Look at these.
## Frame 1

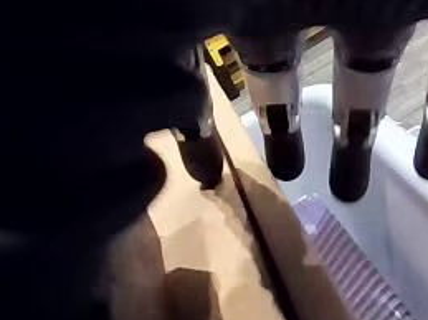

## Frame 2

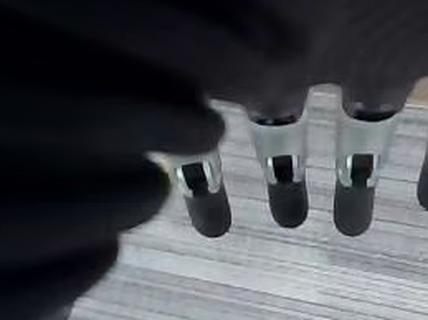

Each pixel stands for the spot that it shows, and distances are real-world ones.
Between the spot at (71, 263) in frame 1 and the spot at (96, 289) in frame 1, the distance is 0.5 centimeters.
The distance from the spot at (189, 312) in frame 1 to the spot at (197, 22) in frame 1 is 6.7 centimeters.
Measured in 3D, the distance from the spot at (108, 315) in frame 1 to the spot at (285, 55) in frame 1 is 7.4 centimeters.
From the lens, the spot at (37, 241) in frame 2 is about 6.6 centimeters away.
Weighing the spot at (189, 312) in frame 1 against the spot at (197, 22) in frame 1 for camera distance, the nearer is the spot at (197, 22) in frame 1.
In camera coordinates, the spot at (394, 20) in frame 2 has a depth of 8.6 centimeters.
